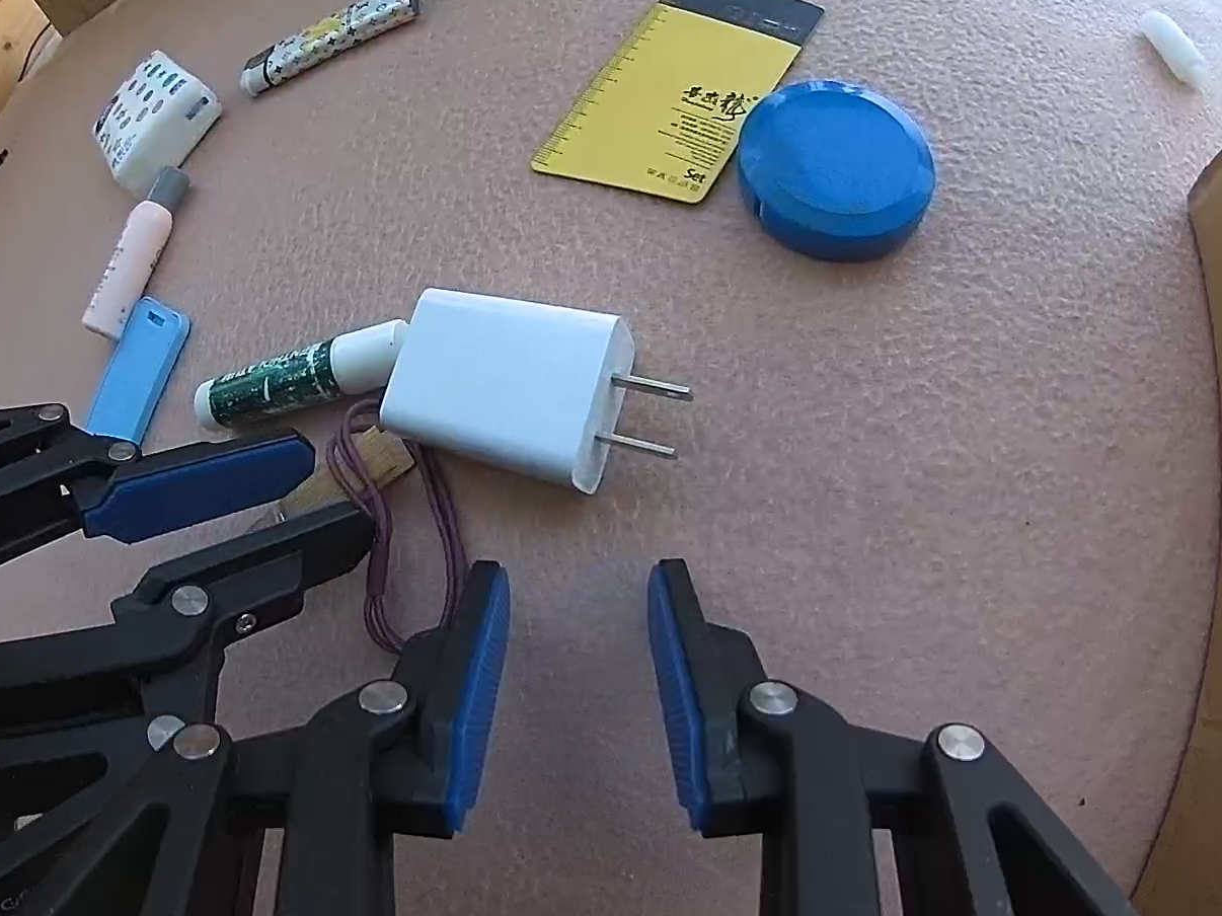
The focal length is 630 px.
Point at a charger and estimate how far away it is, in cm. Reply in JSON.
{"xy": [503, 381], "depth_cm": 12.5}
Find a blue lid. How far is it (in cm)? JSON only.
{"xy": [835, 166], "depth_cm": 12.7}
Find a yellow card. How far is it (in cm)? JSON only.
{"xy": [655, 125], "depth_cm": 15.5}
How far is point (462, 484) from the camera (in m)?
0.145
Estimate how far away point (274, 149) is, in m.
0.196
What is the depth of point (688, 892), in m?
0.109
